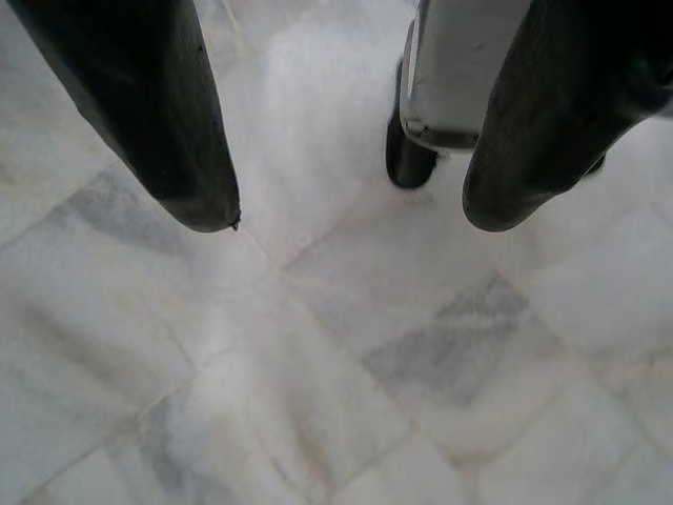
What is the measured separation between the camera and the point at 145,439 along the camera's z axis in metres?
0.665

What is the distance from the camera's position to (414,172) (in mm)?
608

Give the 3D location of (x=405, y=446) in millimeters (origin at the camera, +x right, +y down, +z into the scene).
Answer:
(102, 293, 650)

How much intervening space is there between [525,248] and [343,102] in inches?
13.76

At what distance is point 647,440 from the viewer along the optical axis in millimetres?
639

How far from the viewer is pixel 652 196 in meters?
0.627

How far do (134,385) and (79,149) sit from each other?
0.380 metres

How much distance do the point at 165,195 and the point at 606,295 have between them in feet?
2.330

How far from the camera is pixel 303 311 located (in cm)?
64.6

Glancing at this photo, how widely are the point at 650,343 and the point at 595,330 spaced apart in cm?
8.5

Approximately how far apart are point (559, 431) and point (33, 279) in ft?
2.816

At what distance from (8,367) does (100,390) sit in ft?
0.506

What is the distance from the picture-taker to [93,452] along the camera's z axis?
670 millimetres

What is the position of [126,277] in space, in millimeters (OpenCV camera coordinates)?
(-335, 30, 653)

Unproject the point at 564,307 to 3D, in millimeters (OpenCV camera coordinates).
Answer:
(340, 75, 635)

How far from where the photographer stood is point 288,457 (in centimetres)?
65.8

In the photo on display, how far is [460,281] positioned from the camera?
636mm

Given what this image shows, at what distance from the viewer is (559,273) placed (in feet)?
2.078
